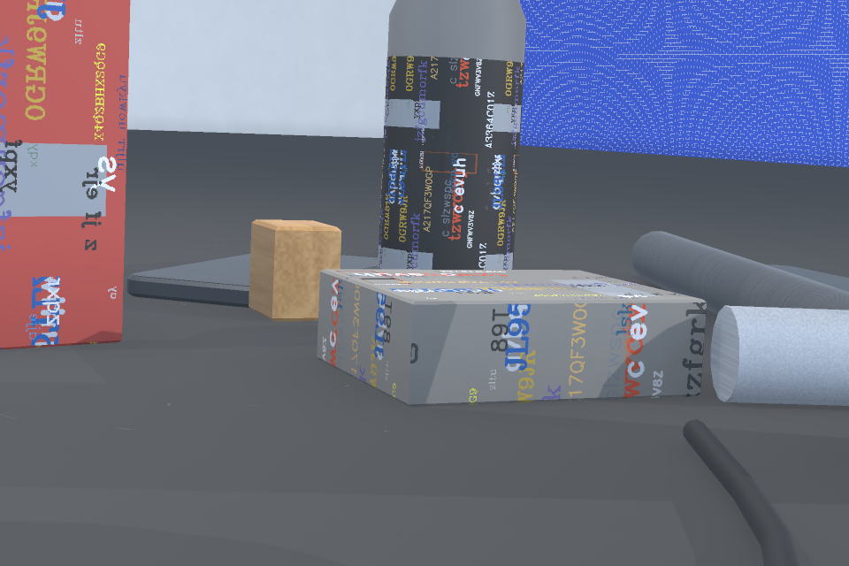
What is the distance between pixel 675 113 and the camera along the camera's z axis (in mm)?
3860

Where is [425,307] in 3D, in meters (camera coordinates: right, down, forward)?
(0.000, 0.006, 0.379)

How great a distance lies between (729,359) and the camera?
0.406 meters

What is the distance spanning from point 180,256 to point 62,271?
28.1cm

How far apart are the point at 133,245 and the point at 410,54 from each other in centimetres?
27.3

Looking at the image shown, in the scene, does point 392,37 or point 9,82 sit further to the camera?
point 392,37

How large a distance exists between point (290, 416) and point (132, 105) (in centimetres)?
361.7

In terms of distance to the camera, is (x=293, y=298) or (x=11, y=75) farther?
(x=293, y=298)

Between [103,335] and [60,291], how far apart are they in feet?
0.067

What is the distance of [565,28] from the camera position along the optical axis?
4.157 metres

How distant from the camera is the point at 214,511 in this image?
27.5cm

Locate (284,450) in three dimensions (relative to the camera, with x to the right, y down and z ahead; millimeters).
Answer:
(-31, 37, 326)

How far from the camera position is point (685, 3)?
3819 millimetres

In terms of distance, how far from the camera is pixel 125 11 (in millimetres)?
448

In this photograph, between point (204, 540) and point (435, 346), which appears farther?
point (435, 346)

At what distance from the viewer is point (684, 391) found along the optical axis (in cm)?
41.3

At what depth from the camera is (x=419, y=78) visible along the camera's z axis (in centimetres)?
55.1
